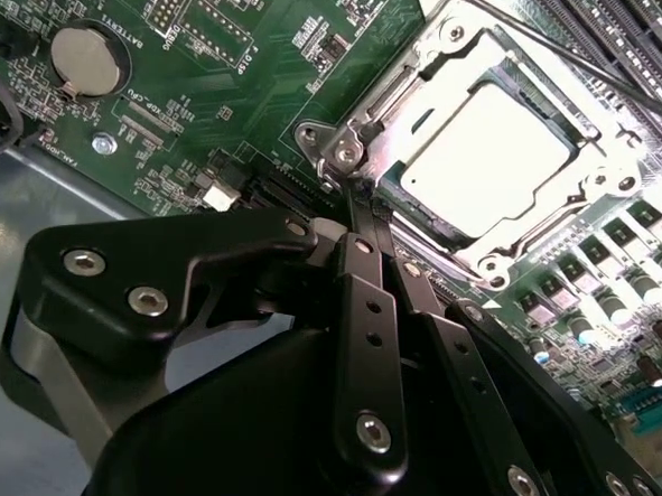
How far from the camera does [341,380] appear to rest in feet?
0.23

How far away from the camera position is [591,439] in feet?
0.28

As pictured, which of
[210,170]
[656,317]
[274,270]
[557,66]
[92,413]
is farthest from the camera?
[656,317]

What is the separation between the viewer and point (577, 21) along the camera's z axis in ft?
0.40

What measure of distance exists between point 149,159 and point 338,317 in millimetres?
101

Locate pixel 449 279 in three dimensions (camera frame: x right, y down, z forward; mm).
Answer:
(47, 12, 176)

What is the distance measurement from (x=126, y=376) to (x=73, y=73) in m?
0.10

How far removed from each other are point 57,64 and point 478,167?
5.21 inches

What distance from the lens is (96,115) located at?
0.14 meters

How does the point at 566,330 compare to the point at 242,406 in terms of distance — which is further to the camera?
the point at 566,330

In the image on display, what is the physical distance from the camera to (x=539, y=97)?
133 millimetres

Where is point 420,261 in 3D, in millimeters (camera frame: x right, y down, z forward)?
(35, 5, 172)

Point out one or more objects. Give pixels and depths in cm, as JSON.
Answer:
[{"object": "green circuit board", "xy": [251, 75], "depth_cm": 13.5}, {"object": "silver-topped square cpu", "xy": [485, 155], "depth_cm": 13.8}, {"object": "silver metal frame cover", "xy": [418, 109], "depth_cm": 13.2}]

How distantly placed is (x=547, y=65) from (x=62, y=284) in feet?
0.44

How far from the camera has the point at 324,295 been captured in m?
0.11

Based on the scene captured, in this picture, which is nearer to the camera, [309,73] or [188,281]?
[188,281]

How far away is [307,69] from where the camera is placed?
133 millimetres

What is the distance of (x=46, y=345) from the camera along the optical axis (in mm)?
70
